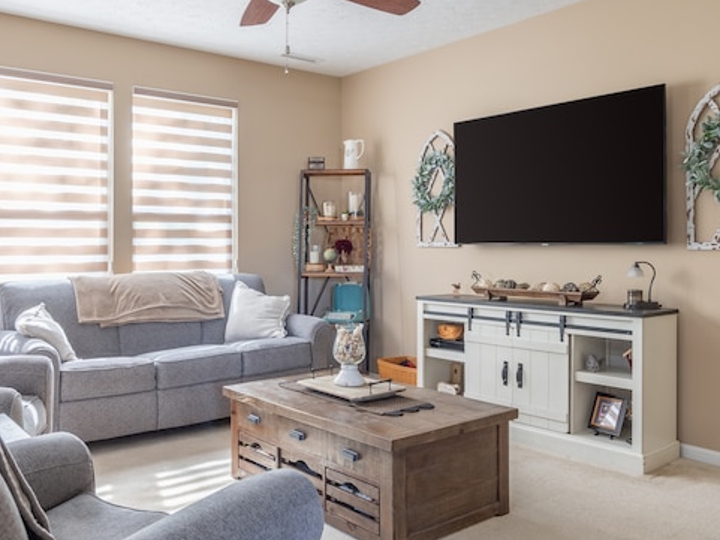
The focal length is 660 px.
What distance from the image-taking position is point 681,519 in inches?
113

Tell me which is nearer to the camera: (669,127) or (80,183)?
(669,127)

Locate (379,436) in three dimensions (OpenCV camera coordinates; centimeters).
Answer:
(7, 61, 244)

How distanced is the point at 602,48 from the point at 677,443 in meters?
2.37

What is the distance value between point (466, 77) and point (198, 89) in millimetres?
2101

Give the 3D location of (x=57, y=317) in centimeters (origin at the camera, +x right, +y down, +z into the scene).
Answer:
(-193, 31, 418)

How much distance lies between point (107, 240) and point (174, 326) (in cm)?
84

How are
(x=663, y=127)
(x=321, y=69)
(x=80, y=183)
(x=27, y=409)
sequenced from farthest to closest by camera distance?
(x=321, y=69) → (x=80, y=183) → (x=663, y=127) → (x=27, y=409)

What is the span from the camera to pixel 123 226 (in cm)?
484

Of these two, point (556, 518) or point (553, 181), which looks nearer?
point (556, 518)

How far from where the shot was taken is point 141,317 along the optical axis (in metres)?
4.45

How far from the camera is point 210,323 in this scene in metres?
4.81

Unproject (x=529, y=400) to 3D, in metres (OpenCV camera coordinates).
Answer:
(1.00, 0.77, 3.95)

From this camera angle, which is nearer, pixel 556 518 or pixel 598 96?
pixel 556 518

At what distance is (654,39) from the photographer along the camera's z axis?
3831 mm

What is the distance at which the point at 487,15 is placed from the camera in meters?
4.42

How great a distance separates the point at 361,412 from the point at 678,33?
280cm

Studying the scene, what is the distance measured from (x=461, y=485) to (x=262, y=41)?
3615 mm

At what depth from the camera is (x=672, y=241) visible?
377cm

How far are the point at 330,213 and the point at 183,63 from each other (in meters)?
1.69

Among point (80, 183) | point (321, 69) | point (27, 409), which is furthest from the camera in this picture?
point (321, 69)

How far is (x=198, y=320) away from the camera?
187 inches

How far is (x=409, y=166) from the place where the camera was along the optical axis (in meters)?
5.44
